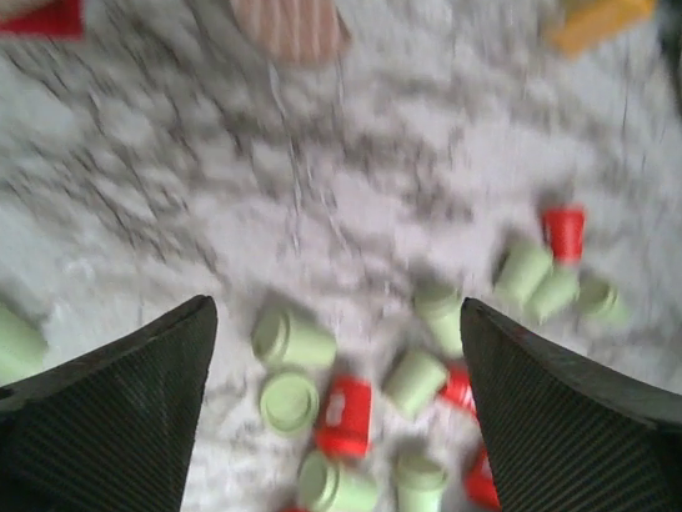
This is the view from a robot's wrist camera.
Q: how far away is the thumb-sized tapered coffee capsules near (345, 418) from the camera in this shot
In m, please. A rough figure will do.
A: 0.29
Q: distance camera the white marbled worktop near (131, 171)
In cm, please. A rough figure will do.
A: 28
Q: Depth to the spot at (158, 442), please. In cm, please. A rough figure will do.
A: 10
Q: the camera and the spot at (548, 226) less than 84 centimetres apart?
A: Yes
